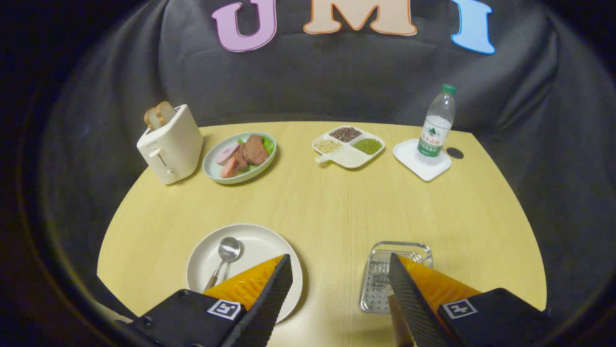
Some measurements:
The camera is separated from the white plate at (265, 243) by 34.1 centimeters.
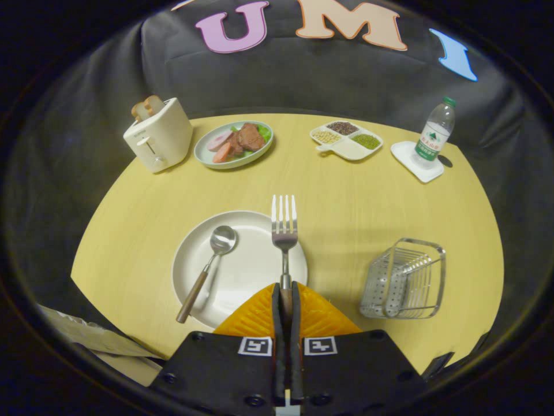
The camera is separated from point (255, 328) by 7.7 centimeters.
